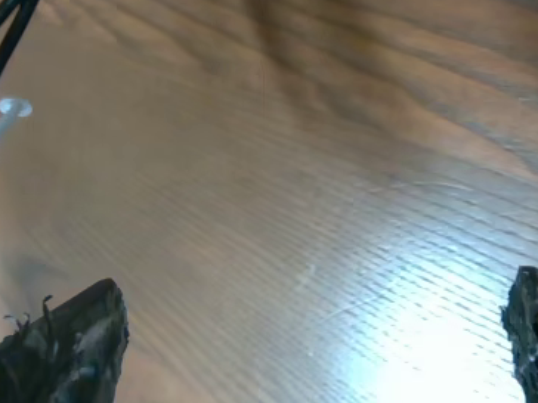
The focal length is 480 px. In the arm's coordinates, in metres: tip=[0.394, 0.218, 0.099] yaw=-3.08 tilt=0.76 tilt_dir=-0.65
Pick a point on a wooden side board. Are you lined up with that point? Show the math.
Wooden side board: pixel (396, 99)
Going straight down, the gripper lands at: (469, 251)
Error right in the picture ≈ -0.029 m
Error up in the picture ≈ 0.060 m
Picture right, in the arm's axes = (cos(yaw), sin(yaw)) = (cos(-3.08), sin(-3.08)) = (-0.998, -0.062)
Picture up, in the arm's axes = (-sin(yaw), cos(yaw)) = (0.062, -0.998)
Move = error right × picture right + error up × picture up = -0.029 × (-0.998, -0.062) + 0.060 × (0.062, -0.998) = (0.033, -0.058) m
New position = tip + move = (0.394, 0.218) + (0.033, -0.058) = (0.427, 0.160) m
Distance to move = √(0.033² + (-0.058)²) = 0.067 m
Lined up (within 0.02 m)? 0.067 ≥ 0.02, so no
